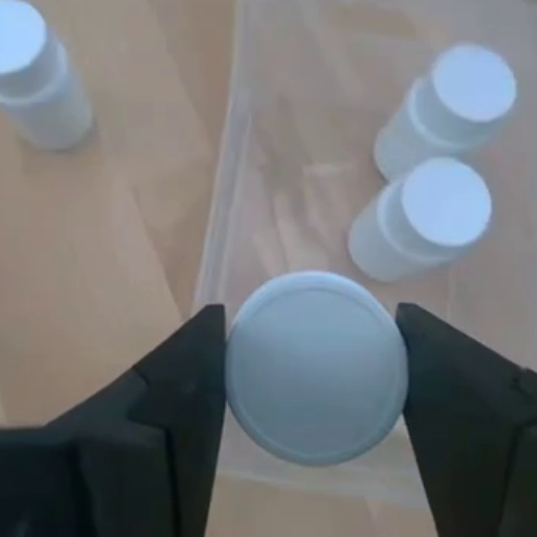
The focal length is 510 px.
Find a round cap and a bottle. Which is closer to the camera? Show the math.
Round cap: pixel (317, 360), depth ≈ 9.6 cm
Bottle: pixel (13, 53), depth ≈ 20.0 cm
Depths: 9.6 < 20.0
Closer: round cap
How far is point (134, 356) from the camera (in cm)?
24.3
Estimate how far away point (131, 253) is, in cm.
25.3
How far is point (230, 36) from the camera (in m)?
0.283
